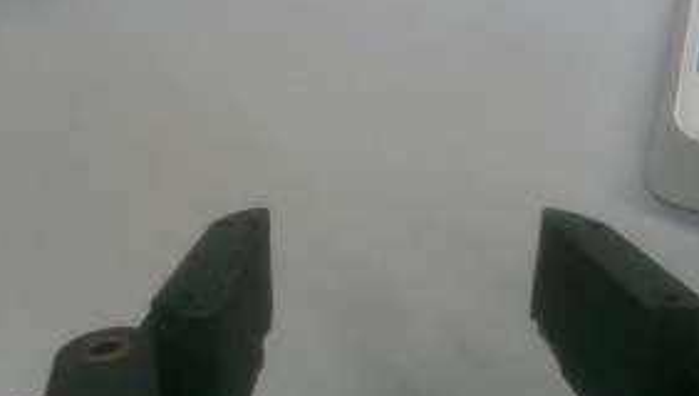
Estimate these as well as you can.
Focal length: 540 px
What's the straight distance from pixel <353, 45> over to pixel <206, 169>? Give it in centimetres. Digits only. 10
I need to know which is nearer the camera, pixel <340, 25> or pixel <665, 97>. pixel <665, 97>
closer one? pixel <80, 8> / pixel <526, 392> pixel <526, 392>
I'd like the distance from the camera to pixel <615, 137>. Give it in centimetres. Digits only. 20
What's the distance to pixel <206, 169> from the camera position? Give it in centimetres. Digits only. 20
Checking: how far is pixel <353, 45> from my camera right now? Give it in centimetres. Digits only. 25
